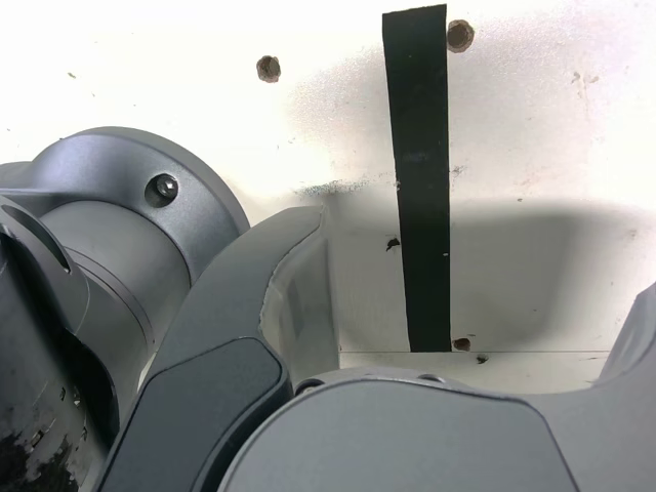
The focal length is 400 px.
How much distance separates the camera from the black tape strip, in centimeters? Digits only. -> 13.0
